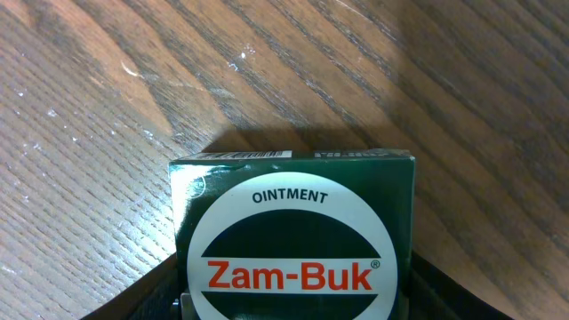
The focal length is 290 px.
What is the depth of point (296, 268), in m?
0.075
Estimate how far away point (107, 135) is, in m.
0.101
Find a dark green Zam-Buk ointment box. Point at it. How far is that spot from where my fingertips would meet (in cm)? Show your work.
Where the fingertips would meet: pixel (284, 263), depth ≈ 9.5 cm
Dark green Zam-Buk ointment box: pixel (293, 219), depth ≈ 7.4 cm
Forward = object depth − fingertip depth = 7.4 − 9.5 = -2.1 cm
Right of the fingertips ≈ 0.3 cm
Down from the fingertips ≈ -1.9 cm
Straight-line distance = √(forward² + right² + down²) = √((-2.1)² + 0.3² + (-1.9)²) = 2.8 cm
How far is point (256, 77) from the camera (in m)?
0.096
